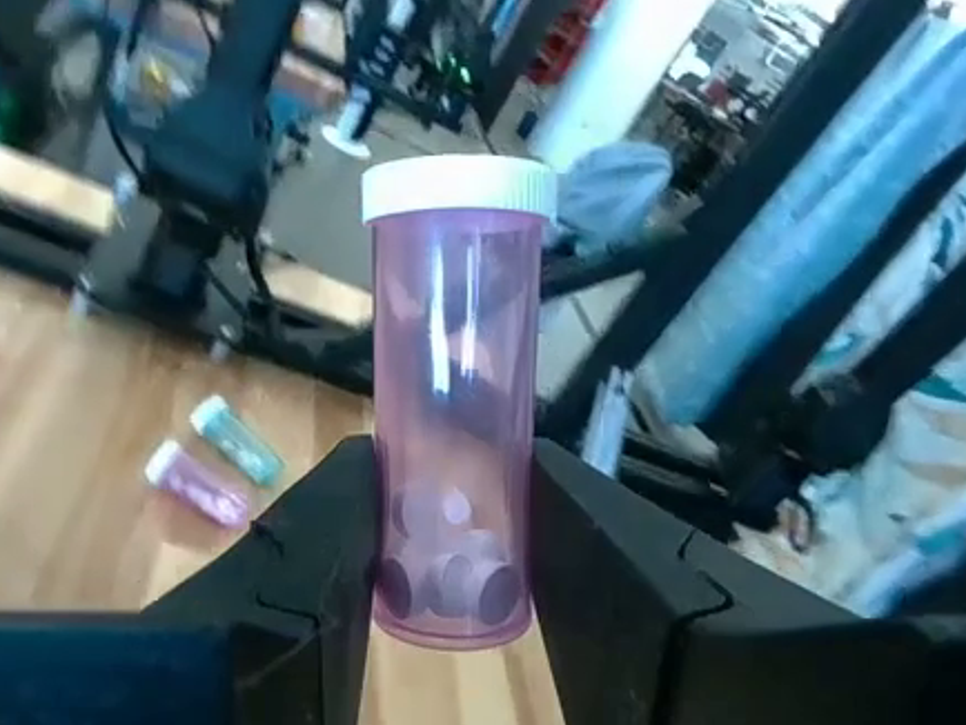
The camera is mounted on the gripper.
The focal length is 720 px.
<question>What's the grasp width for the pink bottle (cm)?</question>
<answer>2.2 centimeters</answer>
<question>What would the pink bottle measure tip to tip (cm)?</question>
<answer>6.4 centimeters</answer>
